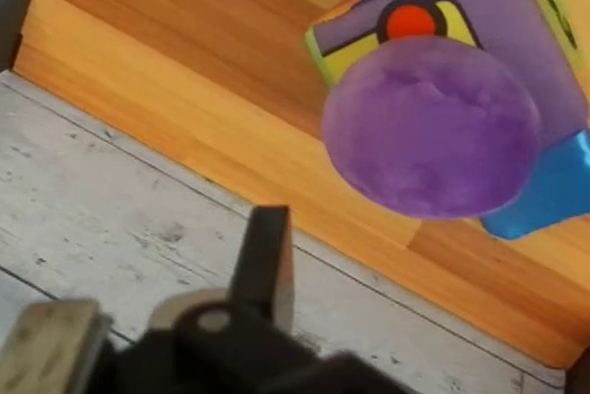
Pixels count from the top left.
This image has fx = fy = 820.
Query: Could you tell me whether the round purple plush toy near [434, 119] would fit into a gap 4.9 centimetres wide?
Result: no
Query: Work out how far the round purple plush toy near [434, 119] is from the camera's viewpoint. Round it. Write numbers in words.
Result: twenty-four centimetres
